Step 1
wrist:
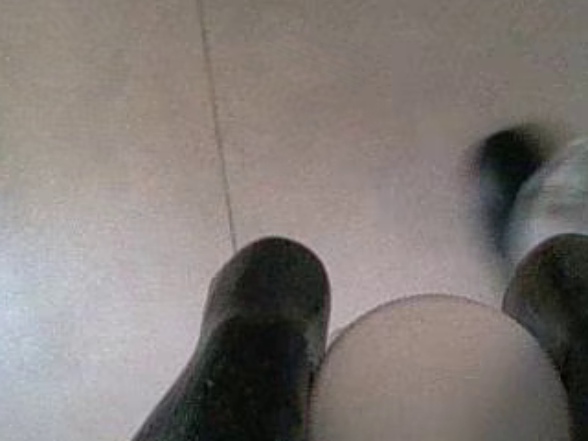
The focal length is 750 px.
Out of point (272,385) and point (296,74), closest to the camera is point (272,385).
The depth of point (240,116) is 60.8 centimeters.
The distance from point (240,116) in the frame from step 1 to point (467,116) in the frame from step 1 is 18.1 centimeters.
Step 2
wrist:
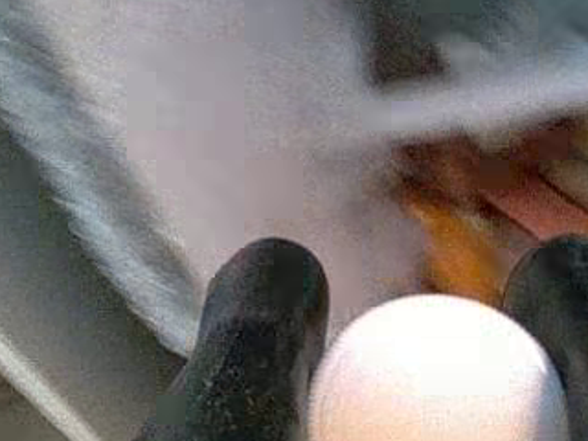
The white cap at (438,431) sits 7.2 centimeters from the camera.
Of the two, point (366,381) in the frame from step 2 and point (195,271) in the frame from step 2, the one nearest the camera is point (366,381) in the frame from step 2.
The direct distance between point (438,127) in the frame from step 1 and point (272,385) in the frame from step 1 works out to 54.1 centimeters.
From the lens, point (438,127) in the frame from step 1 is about 59.1 centimeters away.
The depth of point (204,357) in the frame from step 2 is 7.4 centimeters.
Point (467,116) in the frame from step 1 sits 58.7 centimeters from the camera.
